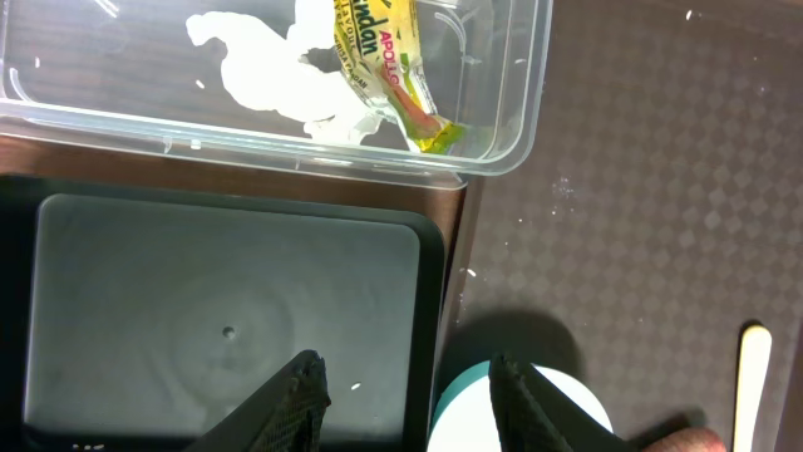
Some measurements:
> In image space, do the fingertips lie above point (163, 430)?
Yes.
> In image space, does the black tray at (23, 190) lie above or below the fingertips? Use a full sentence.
The black tray at (23, 190) appears above the fingertips in the photo.
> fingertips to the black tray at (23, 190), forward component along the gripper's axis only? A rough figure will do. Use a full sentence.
Only counting the approach direction, the black tray is forward of the fingertip plane by 0.15 meters.
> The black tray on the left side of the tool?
yes
